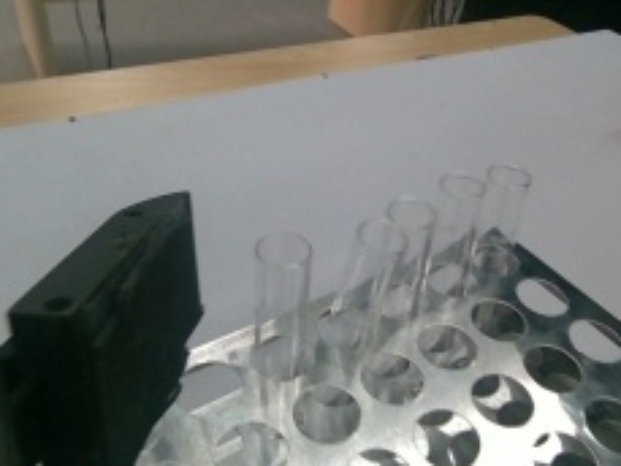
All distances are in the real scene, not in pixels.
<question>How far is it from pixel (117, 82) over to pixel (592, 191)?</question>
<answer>That's roughly 37.5 cm.</answer>
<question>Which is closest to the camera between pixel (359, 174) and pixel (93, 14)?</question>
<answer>Pretty sure it's pixel (359, 174).</answer>
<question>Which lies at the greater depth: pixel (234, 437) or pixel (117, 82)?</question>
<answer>Pixel (117, 82), it's more distant.</answer>
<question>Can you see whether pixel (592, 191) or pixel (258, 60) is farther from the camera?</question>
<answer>pixel (258, 60)</answer>
